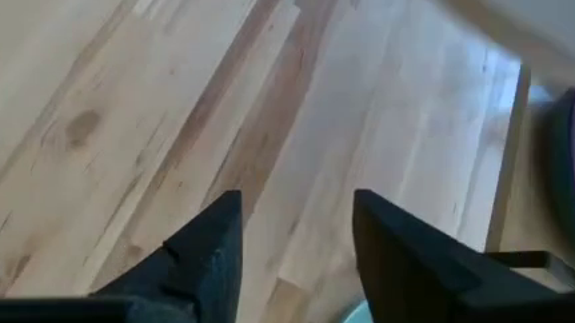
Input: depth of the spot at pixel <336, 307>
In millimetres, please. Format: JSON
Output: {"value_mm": 396}
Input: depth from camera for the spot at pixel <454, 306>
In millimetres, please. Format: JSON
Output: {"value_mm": 64}
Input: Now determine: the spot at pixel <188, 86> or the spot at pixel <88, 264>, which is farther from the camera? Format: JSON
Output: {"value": "spot at pixel <188, 86>"}
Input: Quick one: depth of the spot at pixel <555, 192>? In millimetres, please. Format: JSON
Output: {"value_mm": 312}
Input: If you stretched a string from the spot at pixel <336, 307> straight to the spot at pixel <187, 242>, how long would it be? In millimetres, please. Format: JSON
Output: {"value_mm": 346}
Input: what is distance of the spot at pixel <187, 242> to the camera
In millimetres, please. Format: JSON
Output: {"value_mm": 75}
